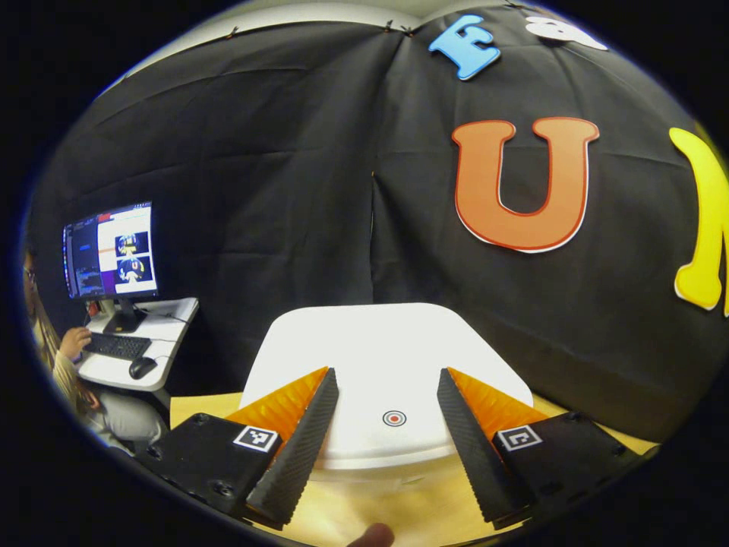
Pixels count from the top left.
Which one is farther, camera-wise: the white garbage bin lid @ 380,357 or the spot at pixel 250,320? Reply in plain English.
Answer: Of the white garbage bin lid @ 380,357 and the spot at pixel 250,320, the one sitting further away is the spot at pixel 250,320.
Tell me how far into the scene the spot at pixel 573,330 sits, measured from the camera. Measure in mm. Reply in plain English.
Answer: Relative to the camera, the spot at pixel 573,330 sits at a depth of 264 mm.
how about the spot at pixel 348,427, is it farther than 61 mm from the camera
Return a boolean.
Answer: True
Determine the distance from the white garbage bin lid @ 380,357 to the spot at pixel 573,330. Measure in mm. Reply in plain English.
Answer: distance from the white garbage bin lid @ 380,357 to the spot at pixel 573,330 is roughly 323 mm
From the camera, how far is the spot at pixel 423,445? Measure in mm. Reply in plain English.
Answer: From the lens, the spot at pixel 423,445 is about 104 mm away.
i need the depth for the spot at pixel 340,137
Measure in mm. Reply in plain English.
Answer: From the lens, the spot at pixel 340,137 is about 590 mm away.
